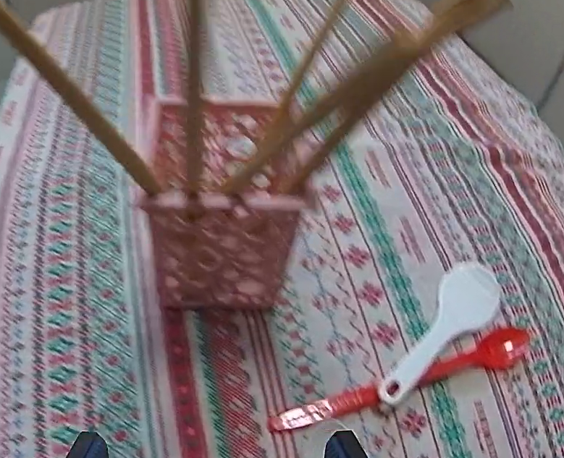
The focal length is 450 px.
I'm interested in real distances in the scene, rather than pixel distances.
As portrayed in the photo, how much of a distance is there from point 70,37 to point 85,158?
252mm

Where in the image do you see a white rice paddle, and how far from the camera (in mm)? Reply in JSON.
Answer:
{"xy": [447, 331], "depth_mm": 271}

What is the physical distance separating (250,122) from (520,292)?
0.235 meters

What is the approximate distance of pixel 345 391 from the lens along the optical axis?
9.43 inches

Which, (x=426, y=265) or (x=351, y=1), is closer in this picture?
(x=426, y=265)

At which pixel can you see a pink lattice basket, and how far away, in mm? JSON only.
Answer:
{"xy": [221, 244], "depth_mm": 209}

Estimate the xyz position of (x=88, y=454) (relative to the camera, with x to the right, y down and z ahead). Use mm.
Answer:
(-45, 52, 87)

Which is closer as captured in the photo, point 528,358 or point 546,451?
point 546,451

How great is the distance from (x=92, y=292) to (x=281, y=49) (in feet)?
1.161

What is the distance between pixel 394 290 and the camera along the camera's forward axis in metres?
0.290

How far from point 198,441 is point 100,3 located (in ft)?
1.933

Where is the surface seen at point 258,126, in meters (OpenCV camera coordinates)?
(-0.012, -0.056, 0.237)

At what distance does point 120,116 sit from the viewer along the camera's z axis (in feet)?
1.228

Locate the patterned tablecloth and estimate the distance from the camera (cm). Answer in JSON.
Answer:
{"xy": [103, 417], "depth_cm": 21.0}

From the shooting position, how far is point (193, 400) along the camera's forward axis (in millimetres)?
224

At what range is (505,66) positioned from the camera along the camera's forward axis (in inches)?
41.72

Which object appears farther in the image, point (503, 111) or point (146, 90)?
point (503, 111)

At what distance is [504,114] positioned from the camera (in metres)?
0.472

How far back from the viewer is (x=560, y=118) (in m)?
0.899

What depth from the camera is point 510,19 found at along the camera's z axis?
990 millimetres
